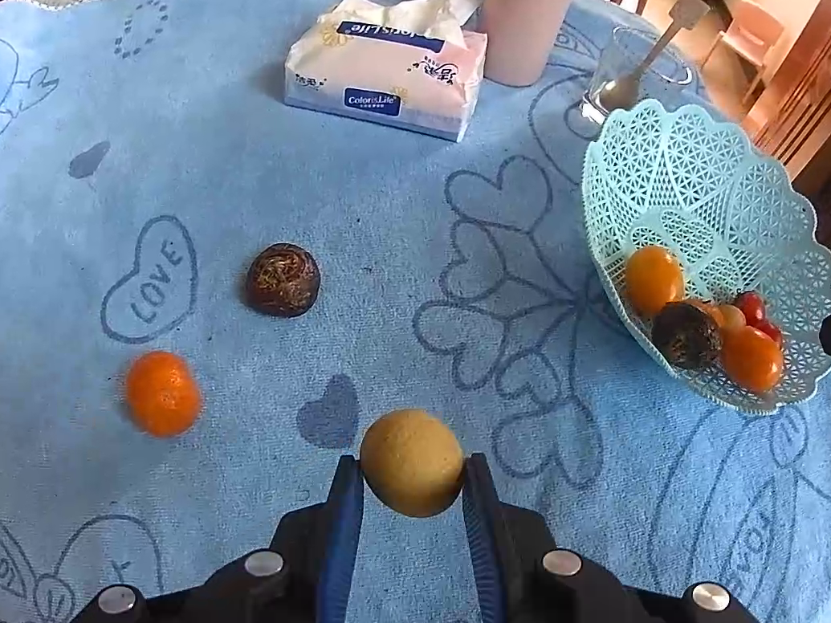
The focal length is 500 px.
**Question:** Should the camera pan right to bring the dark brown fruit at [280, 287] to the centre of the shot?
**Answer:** no

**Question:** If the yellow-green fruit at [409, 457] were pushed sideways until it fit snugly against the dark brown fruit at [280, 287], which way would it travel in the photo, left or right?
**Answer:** left

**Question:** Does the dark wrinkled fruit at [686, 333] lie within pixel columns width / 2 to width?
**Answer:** yes

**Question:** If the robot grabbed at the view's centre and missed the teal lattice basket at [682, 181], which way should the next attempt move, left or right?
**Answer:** right

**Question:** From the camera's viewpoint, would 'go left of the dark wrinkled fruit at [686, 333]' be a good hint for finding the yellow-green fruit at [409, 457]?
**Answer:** yes

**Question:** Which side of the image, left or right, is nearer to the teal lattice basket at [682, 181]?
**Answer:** right

